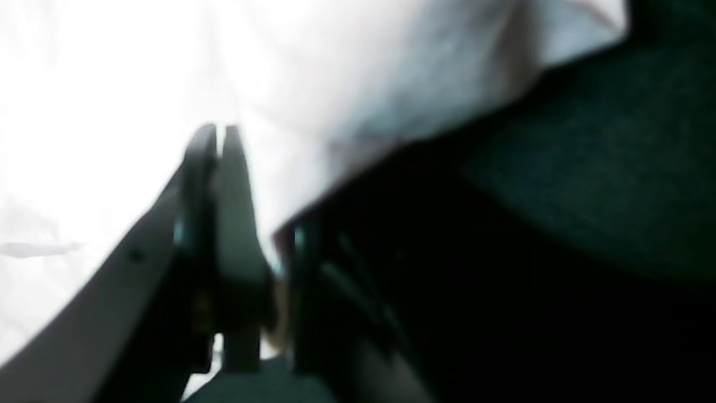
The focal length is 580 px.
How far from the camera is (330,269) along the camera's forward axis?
3.37 inches

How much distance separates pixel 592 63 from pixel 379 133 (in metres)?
0.030

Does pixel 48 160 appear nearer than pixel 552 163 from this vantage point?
No

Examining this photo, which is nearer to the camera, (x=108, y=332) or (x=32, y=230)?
(x=108, y=332)

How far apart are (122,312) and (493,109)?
6.1cm

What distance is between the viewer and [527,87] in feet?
0.291

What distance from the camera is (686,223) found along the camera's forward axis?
0.286 feet

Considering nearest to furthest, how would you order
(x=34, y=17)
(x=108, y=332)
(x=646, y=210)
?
(x=108, y=332) < (x=646, y=210) < (x=34, y=17)

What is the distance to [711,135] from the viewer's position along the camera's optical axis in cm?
8.3

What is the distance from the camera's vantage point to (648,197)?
89 millimetres

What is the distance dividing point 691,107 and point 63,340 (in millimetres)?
85

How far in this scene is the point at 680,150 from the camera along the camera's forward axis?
8.5 centimetres

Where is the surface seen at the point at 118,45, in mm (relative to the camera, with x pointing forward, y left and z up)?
(155, 68, 44)

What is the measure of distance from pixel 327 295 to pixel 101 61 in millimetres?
118

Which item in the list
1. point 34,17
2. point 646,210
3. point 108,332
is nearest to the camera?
point 108,332

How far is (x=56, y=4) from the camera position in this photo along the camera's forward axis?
0.598ft

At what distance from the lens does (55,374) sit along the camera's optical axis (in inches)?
2.25

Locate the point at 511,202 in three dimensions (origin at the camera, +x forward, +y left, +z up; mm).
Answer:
(94, -23, 0)

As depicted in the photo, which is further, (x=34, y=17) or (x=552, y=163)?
(x=34, y=17)

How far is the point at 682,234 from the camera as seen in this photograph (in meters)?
0.087

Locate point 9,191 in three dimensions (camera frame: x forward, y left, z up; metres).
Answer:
(0.272, 0.179, 0.005)

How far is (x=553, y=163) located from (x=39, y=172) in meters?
0.223
